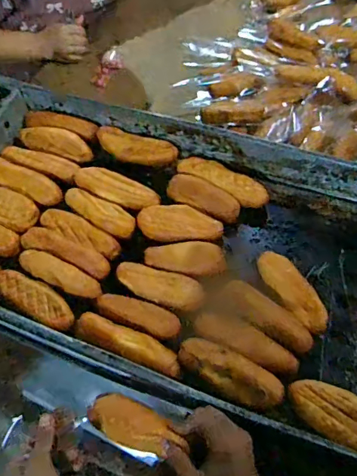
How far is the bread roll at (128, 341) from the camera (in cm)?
54.3
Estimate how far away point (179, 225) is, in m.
0.632
